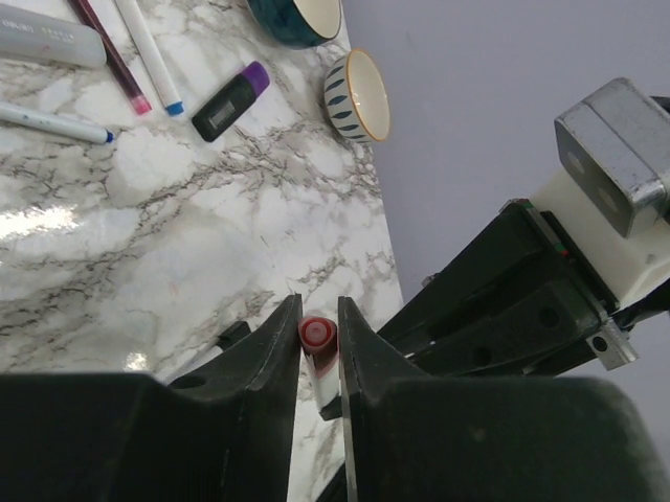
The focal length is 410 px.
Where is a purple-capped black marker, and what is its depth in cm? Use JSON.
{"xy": [230, 101], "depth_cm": 34.2}
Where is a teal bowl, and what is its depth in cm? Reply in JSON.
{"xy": [298, 16], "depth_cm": 36.5}
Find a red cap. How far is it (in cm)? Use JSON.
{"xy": [317, 335], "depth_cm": 13.2}
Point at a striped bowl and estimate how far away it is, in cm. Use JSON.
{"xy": [358, 96], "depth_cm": 50.0}
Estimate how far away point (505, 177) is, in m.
0.591
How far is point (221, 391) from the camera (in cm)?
6.7
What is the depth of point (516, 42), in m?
0.547
